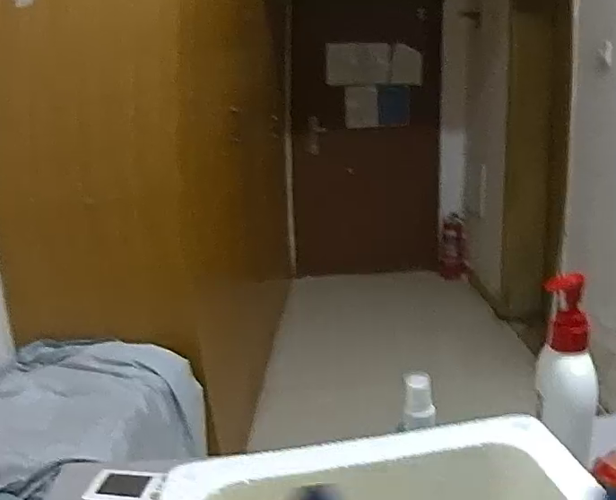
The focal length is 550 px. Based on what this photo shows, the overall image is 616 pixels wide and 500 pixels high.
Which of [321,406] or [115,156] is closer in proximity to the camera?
[115,156]

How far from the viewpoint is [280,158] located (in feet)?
11.628

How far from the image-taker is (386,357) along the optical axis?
2563mm

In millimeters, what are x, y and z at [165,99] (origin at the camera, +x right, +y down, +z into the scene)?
(-364, -371, 1301)

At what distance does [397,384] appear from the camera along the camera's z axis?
226.7cm

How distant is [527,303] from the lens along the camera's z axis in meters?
2.804

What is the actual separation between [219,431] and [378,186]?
264.1cm

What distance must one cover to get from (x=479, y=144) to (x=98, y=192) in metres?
2.548

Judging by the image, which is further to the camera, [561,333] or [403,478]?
[561,333]

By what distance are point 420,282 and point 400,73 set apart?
147.6cm

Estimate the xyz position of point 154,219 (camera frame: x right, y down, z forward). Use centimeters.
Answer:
(-39.1, -8.7, 136.5)

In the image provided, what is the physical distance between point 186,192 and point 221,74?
563 millimetres

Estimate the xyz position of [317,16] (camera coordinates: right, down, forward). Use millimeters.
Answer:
(-20, -1638, 3657)

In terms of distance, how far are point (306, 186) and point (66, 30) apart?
8.884 feet

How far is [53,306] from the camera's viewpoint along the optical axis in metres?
1.431

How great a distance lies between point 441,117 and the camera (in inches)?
147.30

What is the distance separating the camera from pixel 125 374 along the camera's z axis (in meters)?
1.277

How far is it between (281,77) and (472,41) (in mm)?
1271

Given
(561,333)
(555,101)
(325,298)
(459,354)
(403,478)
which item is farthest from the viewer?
(325,298)

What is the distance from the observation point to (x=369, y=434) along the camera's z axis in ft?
6.266

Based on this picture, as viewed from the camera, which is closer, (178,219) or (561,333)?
(561,333)

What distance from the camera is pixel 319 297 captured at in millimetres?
3558

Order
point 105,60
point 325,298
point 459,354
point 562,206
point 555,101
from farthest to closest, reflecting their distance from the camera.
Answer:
point 325,298 > point 459,354 > point 555,101 > point 562,206 > point 105,60
